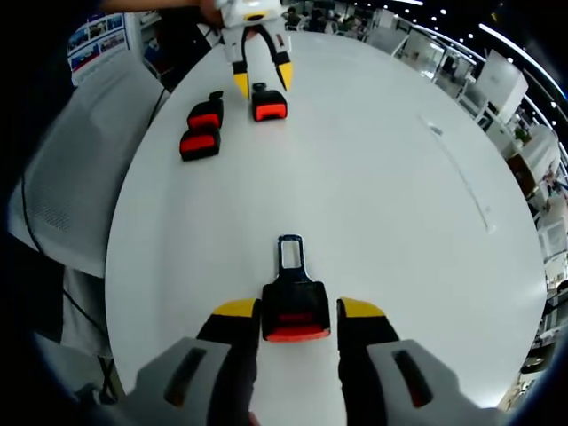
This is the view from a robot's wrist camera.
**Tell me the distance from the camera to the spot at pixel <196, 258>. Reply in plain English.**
The spot at pixel <196, 258> has a depth from the camera of 15.5 centimetres.

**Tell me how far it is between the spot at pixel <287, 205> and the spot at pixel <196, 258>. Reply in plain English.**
As the crow flies, the spot at pixel <287, 205> to the spot at pixel <196, 258> is 10.2 centimetres.

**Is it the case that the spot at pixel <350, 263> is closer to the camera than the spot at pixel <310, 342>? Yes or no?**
no

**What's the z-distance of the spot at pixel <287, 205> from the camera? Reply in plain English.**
The z-distance from the camera to the spot at pixel <287, 205> is 18.5 centimetres.

